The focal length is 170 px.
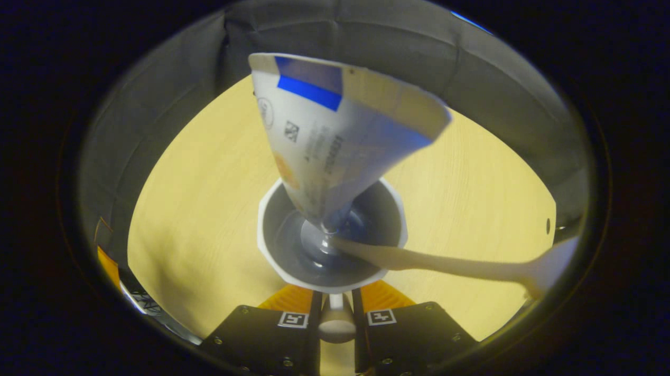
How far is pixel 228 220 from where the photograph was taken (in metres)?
0.23

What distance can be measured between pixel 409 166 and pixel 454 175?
94mm

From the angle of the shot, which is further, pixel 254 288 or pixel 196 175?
pixel 196 175

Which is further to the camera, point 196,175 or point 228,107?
point 228,107

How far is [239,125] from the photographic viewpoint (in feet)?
1.04

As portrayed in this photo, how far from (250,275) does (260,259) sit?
1.46 inches

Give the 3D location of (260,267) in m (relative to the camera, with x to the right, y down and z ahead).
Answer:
(-0.109, 0.130, 0.205)

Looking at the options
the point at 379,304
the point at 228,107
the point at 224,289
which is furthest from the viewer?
the point at 228,107

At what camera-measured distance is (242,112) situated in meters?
0.34

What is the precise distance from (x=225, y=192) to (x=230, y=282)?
175 millimetres

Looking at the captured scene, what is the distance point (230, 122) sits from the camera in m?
0.33

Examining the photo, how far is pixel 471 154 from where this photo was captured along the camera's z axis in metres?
0.27

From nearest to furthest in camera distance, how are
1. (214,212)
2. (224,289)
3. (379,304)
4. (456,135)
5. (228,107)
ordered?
(379,304) → (224,289) → (214,212) → (456,135) → (228,107)

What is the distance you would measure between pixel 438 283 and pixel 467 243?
89 millimetres

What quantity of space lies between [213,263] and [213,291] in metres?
0.06

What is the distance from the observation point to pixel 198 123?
1.125ft

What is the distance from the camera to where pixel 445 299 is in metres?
0.17

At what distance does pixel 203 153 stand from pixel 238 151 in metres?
0.11

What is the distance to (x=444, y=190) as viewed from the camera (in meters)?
0.24

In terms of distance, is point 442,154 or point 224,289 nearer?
point 224,289

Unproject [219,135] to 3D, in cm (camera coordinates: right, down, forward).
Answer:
(-26.9, -14.0, 31.2)

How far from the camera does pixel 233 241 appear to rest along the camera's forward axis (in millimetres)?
221

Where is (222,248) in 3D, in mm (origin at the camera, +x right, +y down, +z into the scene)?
(-183, 110, 216)
